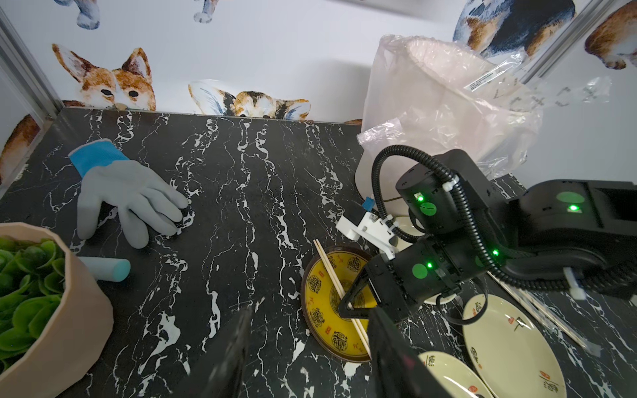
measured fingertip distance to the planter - 9.9 in.
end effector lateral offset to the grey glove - 11.6 in to the left.
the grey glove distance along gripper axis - 9.9 in.
